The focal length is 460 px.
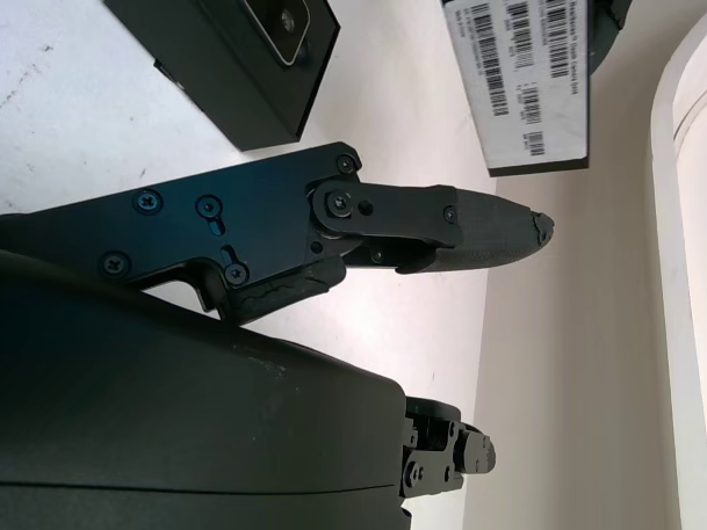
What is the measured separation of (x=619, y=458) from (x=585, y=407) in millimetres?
70

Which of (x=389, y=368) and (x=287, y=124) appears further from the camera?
(x=389, y=368)

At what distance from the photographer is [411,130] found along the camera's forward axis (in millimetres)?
418

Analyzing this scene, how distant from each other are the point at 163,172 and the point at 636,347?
62.8 cm

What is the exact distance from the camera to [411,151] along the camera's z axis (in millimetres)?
418

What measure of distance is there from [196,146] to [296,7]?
0.077m

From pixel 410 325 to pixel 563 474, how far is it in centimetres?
34.9

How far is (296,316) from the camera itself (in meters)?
0.268

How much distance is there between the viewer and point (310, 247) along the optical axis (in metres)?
0.089

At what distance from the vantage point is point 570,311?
0.653 m

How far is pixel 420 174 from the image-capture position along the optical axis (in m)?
0.438

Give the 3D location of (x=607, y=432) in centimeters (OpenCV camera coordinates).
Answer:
(32.7, 21.5, 56.9)

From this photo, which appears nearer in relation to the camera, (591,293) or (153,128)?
(153,128)

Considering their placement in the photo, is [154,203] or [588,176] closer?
[154,203]

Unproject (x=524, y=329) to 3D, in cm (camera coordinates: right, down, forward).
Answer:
(25.5, 9.7, 67.2)

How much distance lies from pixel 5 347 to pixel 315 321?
0.778 ft

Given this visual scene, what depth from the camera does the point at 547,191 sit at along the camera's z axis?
74.8 cm

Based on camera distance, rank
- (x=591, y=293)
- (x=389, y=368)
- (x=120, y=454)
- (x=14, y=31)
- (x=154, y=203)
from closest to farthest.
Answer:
(x=120, y=454)
(x=154, y=203)
(x=14, y=31)
(x=389, y=368)
(x=591, y=293)

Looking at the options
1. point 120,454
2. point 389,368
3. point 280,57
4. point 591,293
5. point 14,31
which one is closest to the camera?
point 120,454

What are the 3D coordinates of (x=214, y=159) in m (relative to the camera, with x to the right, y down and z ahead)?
(-0.065, -0.049, 0.216)

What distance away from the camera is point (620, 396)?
57.9 cm

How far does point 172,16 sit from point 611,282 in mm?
659

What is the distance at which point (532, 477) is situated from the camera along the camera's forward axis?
0.586m
